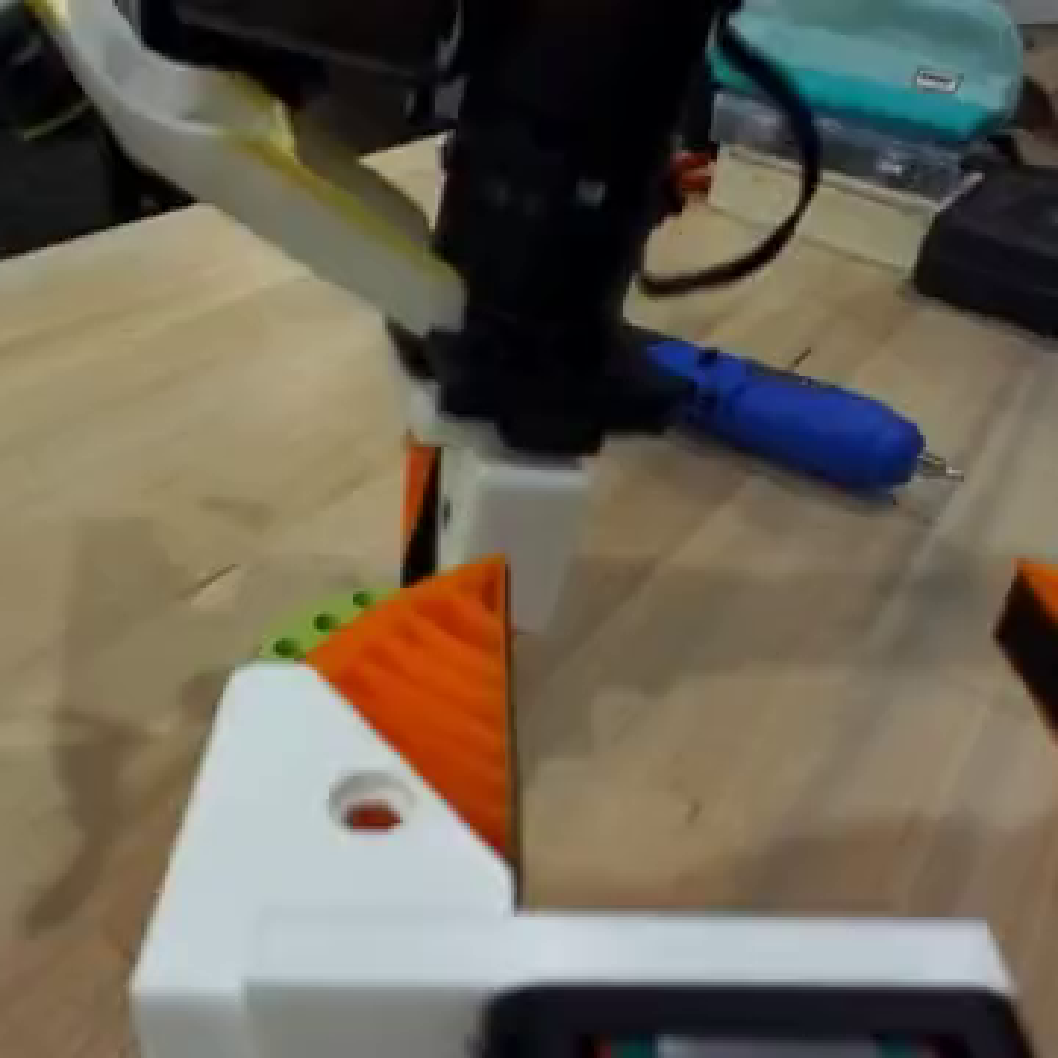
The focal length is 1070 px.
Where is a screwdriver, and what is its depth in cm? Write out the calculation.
Location: (833, 436)
Endpoints: (785, 465), (813, 381)
Size in the image = √((813 − 785)² + (465 − 381)²) = 89 px
Actual size ≈ 4.5 cm
Depth = focal length × actual size / size in the image = 1070 × 4.5 / 89 = 54.1 cm
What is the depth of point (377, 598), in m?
0.439
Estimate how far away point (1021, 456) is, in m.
0.597
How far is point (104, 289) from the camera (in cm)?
63.8
